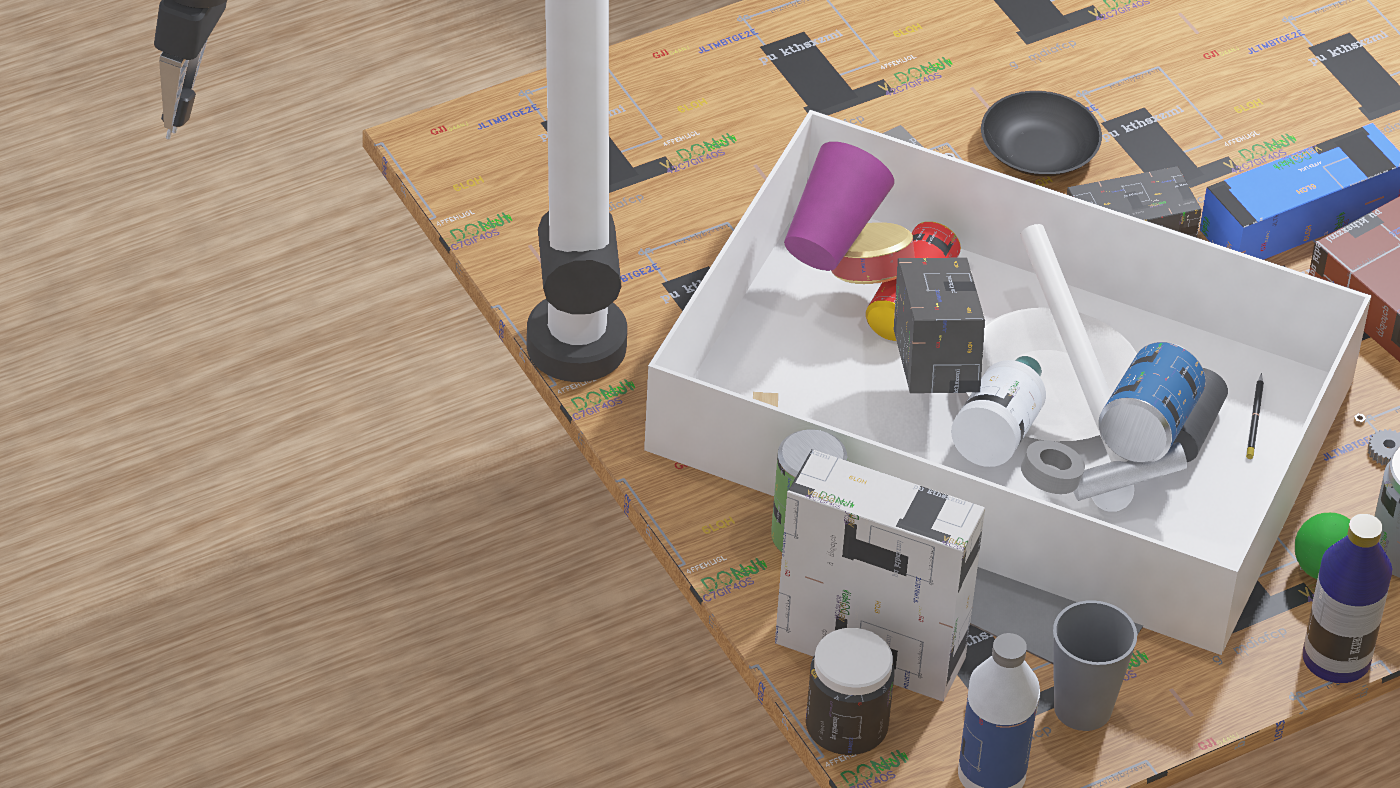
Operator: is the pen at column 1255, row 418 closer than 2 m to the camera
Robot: No
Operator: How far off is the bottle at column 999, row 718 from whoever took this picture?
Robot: The camera is 4.10 m from the bottle at column 999, row 718.
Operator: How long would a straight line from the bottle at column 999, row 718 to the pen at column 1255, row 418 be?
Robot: About 0.57 m, straight-line.
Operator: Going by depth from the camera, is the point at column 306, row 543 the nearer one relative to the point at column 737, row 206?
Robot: No
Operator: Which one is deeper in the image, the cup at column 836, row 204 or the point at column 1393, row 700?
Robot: The point at column 1393, row 700.
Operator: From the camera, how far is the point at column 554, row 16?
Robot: Around 4.20 m.
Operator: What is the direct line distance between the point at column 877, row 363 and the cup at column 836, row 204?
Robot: 0.17 m or so.
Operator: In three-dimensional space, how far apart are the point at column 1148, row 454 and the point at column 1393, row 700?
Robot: roughly 1.07 m
